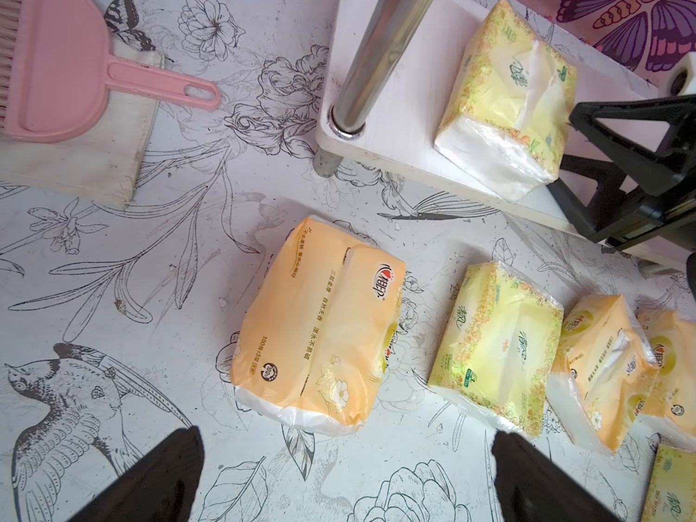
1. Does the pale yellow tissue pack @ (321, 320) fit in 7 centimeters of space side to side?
No
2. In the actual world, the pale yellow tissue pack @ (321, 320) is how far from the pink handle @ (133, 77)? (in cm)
23.3 centimeters
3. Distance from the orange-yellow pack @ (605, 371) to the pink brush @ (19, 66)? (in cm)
54.4 centimeters
